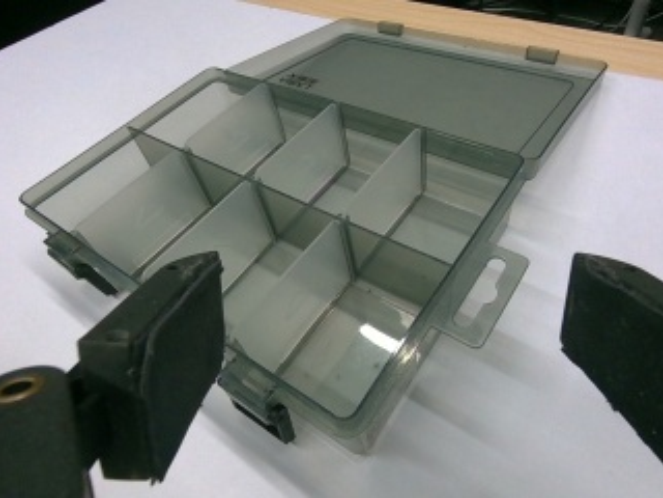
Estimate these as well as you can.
Measured from the camera, the surface at (x=295, y=229) is 8 inches away.
Of the surface at (x=442, y=472) and the surface at (x=251, y=258), the one farther from the camera is the surface at (x=251, y=258).
Relative to the camera, the surface at (x=651, y=65) sits at a depth of 12 inches.
